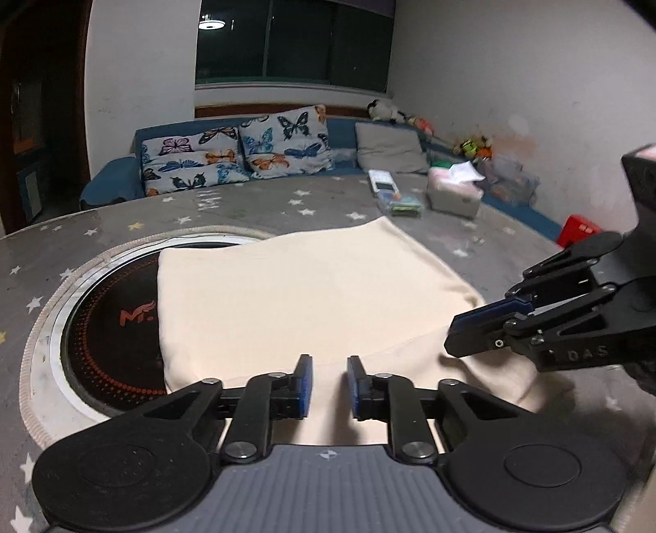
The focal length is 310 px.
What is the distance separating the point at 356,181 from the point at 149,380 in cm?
54.0

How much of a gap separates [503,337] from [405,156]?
2366mm

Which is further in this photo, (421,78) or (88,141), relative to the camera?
(421,78)

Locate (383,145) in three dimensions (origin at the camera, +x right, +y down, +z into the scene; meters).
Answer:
(0.416, -1.107, 2.149)

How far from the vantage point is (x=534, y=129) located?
1631 mm

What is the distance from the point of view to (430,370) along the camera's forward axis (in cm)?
18.8

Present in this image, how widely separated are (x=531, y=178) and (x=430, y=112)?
1.261 metres

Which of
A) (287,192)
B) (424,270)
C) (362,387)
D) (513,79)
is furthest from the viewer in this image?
(513,79)

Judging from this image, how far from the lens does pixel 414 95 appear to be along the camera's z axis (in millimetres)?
2556

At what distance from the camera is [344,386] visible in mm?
176

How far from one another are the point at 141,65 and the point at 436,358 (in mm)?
2223

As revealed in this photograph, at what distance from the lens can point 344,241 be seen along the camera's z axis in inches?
13.59

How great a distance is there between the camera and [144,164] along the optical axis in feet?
4.749

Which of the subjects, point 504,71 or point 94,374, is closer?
point 94,374

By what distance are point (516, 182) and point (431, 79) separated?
1436 mm

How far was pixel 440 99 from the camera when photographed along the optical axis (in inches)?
90.67

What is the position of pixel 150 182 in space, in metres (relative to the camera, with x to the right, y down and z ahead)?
(-0.994, -0.590, 1.404)

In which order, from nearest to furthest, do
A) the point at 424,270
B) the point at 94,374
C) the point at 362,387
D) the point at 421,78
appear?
the point at 362,387 < the point at 94,374 < the point at 424,270 < the point at 421,78

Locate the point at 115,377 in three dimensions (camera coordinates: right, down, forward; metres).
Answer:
(-0.155, 0.064, 0.173)

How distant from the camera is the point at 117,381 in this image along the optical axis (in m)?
0.171

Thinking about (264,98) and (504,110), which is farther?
(264,98)

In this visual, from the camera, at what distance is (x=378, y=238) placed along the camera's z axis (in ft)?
1.165
